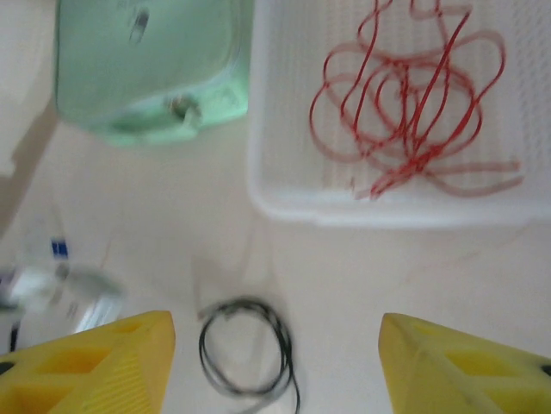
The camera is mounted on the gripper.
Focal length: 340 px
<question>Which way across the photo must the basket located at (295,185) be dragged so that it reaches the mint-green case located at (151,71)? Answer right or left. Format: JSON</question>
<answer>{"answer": "left"}</answer>
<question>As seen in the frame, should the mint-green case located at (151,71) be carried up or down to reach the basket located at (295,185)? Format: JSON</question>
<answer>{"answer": "down"}</answer>
